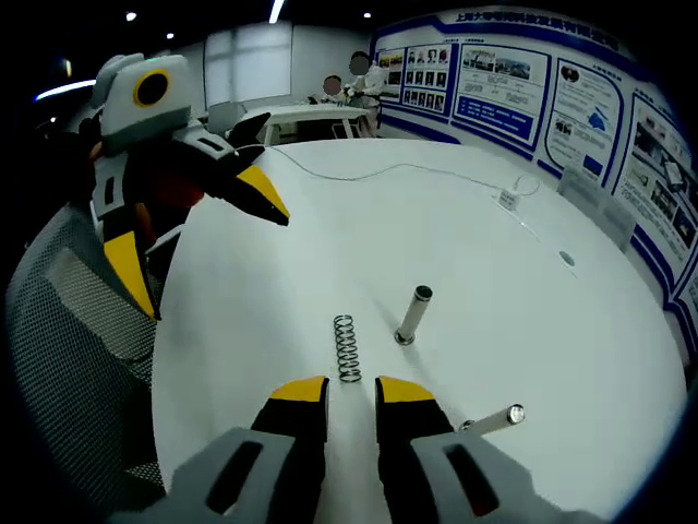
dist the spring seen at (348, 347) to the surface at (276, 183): 33.2 centimetres
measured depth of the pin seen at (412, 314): 14.6 centimetres
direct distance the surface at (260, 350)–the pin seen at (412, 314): 11.7 centimetres
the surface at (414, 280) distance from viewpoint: 22.6 centimetres
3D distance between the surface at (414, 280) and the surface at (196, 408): 22.7 centimetres
